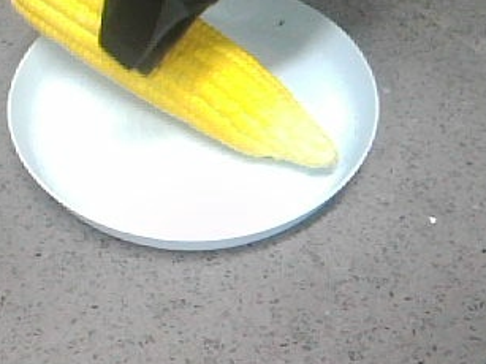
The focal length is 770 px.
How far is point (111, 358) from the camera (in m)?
0.326
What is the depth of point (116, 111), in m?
0.401
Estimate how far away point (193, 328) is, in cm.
33.4
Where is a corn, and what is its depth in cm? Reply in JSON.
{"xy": [208, 83], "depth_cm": 35.5}
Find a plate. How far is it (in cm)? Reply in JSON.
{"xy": [127, 166], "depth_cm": 37.9}
